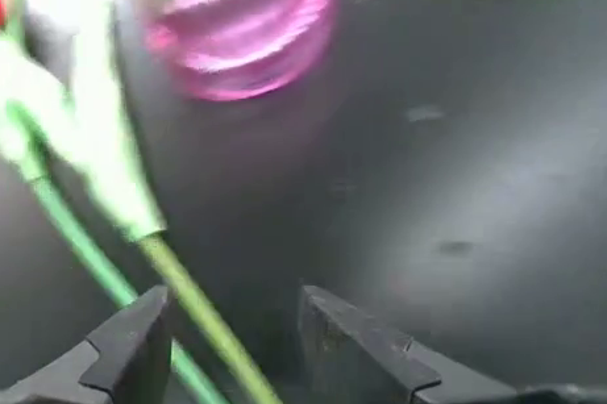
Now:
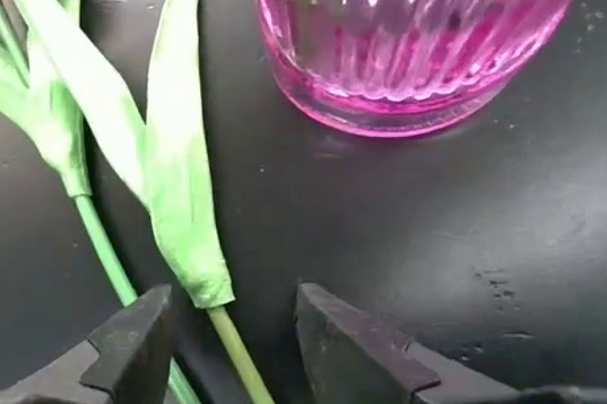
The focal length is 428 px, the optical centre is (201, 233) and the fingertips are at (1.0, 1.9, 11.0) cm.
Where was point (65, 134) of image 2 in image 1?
[20, 136]
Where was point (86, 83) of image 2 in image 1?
[30, 90]
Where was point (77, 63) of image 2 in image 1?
[22, 76]
